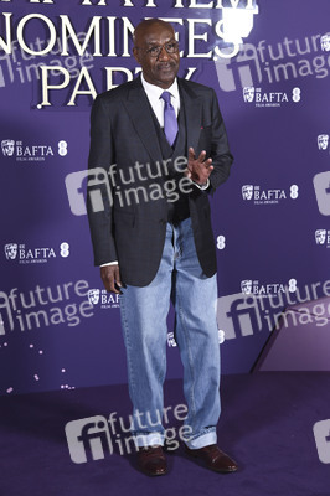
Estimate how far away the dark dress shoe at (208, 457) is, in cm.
322.0
